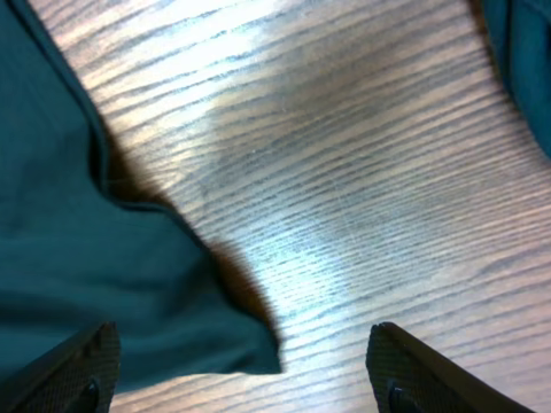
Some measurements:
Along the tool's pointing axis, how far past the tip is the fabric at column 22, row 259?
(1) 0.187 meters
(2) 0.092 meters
2
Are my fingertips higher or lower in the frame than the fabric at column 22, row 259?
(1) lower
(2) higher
1
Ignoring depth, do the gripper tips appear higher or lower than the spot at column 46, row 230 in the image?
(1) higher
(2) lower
2
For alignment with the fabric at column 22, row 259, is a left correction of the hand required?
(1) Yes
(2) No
1
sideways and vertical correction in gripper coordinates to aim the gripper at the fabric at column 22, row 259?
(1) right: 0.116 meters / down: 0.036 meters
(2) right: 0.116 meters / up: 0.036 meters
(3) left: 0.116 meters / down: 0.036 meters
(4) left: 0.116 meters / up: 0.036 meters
3
